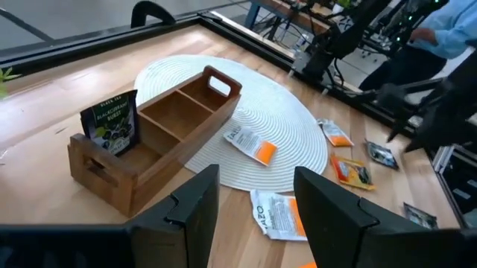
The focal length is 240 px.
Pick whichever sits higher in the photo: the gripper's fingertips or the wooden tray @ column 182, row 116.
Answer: the wooden tray @ column 182, row 116
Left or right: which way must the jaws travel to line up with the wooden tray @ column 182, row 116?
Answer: left
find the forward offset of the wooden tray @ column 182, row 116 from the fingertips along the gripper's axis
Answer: 240 millimetres
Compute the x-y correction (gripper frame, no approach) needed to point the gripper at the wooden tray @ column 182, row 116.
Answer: 93 millimetres to the left and 36 millimetres down
